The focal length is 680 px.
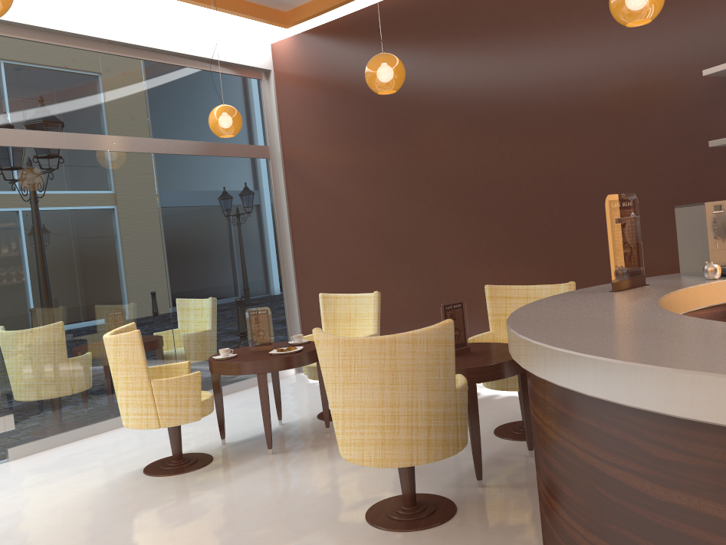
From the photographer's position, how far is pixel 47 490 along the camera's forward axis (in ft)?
15.0

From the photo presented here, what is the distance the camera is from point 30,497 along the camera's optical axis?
446 cm

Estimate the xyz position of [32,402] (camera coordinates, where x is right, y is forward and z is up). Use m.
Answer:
(-2.69, 5.59, -1.05)

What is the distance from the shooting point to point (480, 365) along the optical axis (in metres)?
3.76

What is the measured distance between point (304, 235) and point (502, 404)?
322 cm

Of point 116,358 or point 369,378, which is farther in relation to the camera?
point 116,358

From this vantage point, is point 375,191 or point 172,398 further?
point 375,191

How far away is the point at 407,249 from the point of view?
683 cm

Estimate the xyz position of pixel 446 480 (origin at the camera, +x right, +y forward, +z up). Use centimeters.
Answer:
(49, 395, -121)

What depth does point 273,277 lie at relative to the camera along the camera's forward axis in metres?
7.73

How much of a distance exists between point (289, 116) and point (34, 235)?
3130 millimetres

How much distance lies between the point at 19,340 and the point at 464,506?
12.8ft

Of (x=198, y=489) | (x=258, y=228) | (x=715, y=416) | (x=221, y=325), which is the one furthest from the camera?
(x=258, y=228)

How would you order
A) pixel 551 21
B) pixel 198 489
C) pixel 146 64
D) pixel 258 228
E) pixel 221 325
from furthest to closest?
pixel 258 228, pixel 221 325, pixel 146 64, pixel 551 21, pixel 198 489

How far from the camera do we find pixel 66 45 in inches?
235

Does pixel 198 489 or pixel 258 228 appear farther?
pixel 258 228

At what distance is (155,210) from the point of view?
6.58m

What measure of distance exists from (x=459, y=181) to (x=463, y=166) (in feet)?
0.46

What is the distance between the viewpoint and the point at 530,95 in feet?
18.7

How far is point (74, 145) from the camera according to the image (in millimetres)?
5975

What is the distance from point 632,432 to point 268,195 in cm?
654

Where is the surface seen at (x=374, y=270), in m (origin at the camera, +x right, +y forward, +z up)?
(0.12, 7.14, 0.02)

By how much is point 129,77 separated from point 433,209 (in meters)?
3.14
